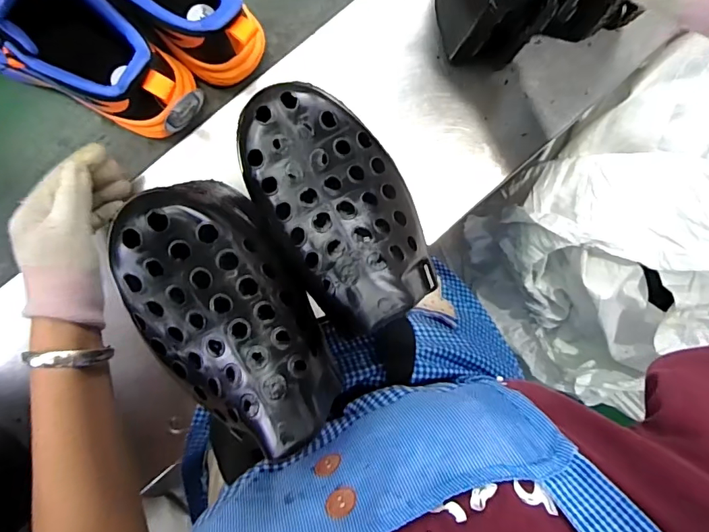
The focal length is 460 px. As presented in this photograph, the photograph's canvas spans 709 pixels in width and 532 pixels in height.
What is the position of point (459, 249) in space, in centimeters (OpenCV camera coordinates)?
(22.1, -3.5, 97.0)

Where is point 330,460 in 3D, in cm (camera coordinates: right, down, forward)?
(-1.4, 11.4, 26.9)

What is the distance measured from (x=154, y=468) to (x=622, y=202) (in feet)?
2.037

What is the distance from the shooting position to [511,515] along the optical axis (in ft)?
0.663

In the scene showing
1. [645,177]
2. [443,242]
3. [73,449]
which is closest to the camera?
[73,449]

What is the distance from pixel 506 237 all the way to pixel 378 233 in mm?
493

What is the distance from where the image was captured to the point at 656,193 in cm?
57.3

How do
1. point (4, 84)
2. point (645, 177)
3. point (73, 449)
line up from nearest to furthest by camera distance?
point (73, 449) → point (4, 84) → point (645, 177)

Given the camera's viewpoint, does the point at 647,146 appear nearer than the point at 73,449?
No

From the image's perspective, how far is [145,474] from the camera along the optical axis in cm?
46.6

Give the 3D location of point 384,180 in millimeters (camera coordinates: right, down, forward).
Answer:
(17, -49, 264)

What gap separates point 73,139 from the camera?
0.456 meters

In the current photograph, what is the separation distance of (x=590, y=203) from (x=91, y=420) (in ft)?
1.889

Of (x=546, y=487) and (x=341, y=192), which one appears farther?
(x=341, y=192)

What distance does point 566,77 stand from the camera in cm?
49.3

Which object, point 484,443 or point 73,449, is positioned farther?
point 73,449

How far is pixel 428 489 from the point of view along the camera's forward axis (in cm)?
22.0

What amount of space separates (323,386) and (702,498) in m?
0.168

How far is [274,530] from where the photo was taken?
240 mm

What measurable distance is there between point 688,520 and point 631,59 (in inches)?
19.17

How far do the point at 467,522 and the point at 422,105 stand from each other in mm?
393

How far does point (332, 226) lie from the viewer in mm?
244

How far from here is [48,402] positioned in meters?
0.336
